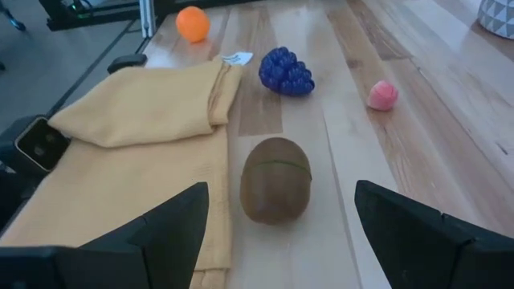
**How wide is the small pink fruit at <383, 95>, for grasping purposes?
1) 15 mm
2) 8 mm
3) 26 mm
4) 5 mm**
3

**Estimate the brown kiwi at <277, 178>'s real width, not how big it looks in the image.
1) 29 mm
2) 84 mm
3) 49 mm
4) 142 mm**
3

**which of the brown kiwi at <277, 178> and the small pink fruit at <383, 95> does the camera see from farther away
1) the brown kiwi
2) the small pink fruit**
2

